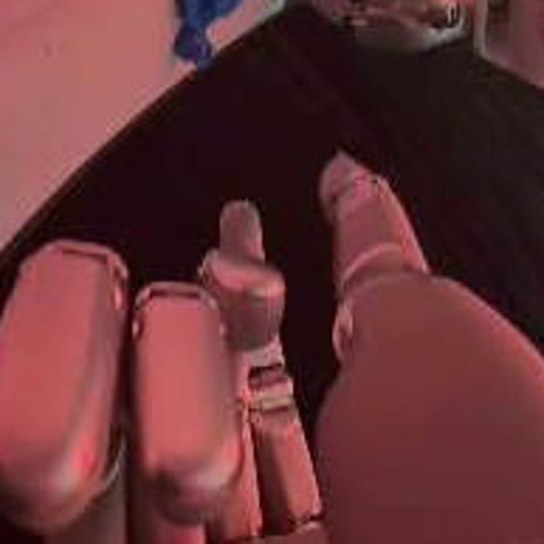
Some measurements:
The point at (139,105) appears at a camera distance of 23.5 centimeters.
From the lens, the point at (40,35) is about 12.5 centimeters away.
The estimated depth of the point at (69,142) from the camera is 18.7 centimeters.
Measured from the camera, the point at (63,80) is 15.4 centimeters away.
Measured from the camera, the point at (153,71) sits behind the point at (57,85) by 7.1 centimeters.
The point at (4,116) lies at roughly 13.2 centimeters from the camera.
